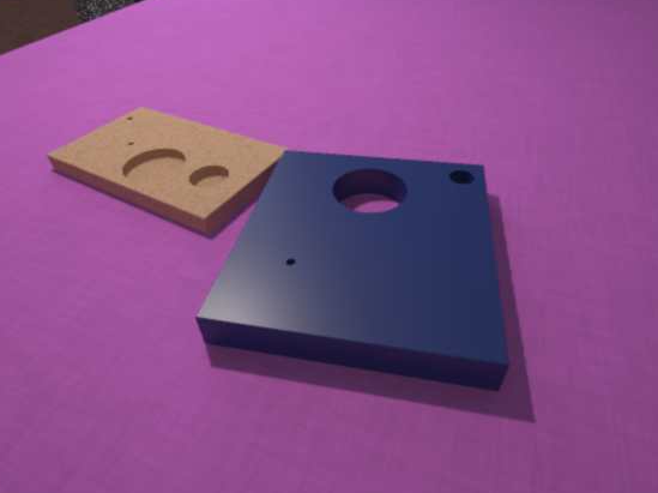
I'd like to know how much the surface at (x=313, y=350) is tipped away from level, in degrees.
90
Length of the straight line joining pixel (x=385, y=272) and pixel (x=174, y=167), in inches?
7.6
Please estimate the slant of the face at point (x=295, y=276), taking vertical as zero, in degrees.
90
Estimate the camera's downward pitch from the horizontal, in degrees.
43
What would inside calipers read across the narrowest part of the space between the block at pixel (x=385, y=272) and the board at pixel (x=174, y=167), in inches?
0.2
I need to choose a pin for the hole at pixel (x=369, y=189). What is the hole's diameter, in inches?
1.8
